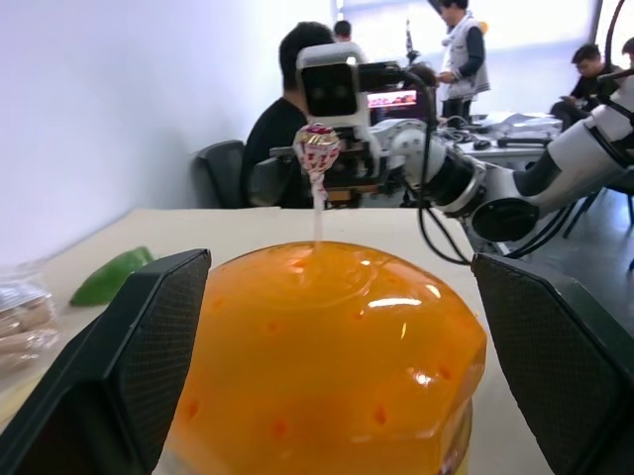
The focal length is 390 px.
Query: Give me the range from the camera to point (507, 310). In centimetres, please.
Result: 8.6
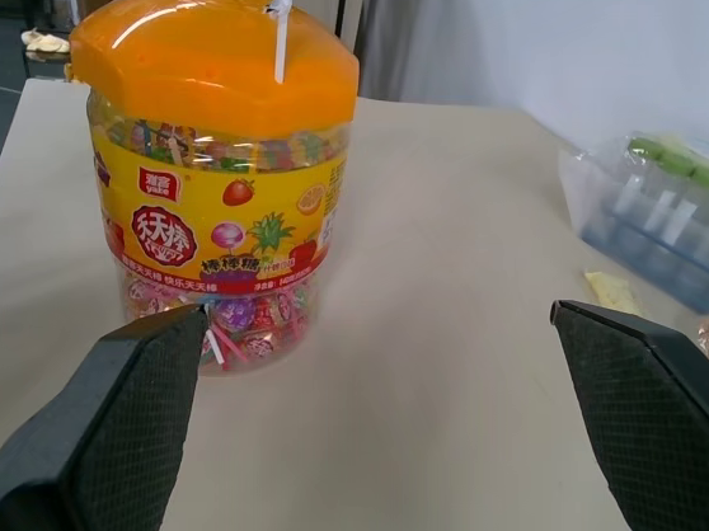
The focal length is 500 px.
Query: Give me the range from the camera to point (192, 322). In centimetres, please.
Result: 9.6
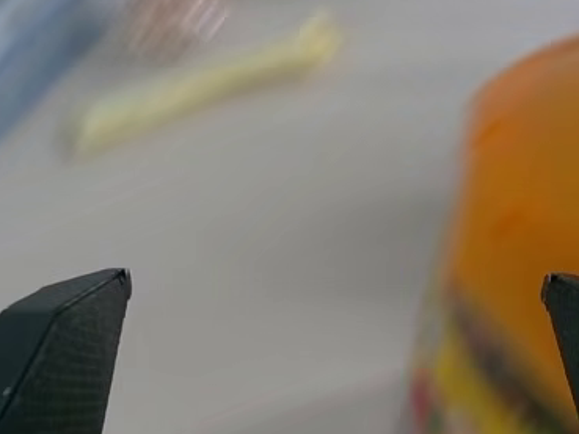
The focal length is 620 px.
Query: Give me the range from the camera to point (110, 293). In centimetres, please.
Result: 9.4
